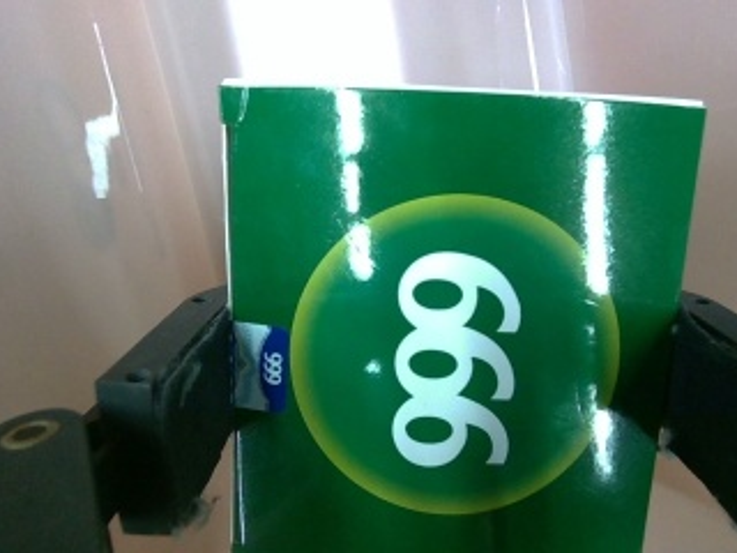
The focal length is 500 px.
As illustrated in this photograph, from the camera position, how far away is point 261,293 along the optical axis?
0.086 m

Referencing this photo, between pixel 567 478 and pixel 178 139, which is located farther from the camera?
pixel 178 139

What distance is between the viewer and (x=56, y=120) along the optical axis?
0.185 m

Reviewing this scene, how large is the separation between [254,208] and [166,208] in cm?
12.2

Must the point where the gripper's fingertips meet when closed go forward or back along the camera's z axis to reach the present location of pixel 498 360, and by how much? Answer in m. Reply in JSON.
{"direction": "back", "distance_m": 0.028}

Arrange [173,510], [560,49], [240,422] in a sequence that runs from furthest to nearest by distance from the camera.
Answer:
[560,49] → [240,422] → [173,510]

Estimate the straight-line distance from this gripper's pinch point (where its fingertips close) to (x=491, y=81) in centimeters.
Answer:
10.5

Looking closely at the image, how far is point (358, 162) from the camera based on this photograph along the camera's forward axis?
8.0 centimetres

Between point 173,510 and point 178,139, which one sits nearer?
point 173,510

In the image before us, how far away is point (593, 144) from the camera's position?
7.6 centimetres

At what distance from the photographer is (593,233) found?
0.079 m

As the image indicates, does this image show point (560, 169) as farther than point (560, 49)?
No

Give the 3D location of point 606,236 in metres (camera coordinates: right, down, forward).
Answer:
(0.039, -0.007, 0.079)

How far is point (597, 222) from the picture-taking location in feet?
0.257

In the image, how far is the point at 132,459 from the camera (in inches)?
2.68

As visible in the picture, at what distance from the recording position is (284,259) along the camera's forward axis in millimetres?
84

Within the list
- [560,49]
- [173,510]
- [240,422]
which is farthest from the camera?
[560,49]

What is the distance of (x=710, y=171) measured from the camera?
0.589ft

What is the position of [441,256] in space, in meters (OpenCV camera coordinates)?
(0.012, -0.003, 0.081)

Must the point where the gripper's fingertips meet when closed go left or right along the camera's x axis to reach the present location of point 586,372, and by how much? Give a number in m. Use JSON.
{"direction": "right", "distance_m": 0.022}

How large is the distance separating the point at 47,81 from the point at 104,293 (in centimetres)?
7.8

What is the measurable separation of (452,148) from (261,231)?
3.4 centimetres

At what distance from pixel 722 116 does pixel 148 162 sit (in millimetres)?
211

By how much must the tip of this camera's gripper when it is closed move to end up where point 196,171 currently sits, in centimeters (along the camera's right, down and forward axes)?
(-7.8, -4.7, 7.6)

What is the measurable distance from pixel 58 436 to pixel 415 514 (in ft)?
0.192

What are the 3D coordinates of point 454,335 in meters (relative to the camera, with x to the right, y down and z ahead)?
(0.015, 0.010, 0.083)

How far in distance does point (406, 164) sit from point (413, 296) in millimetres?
21
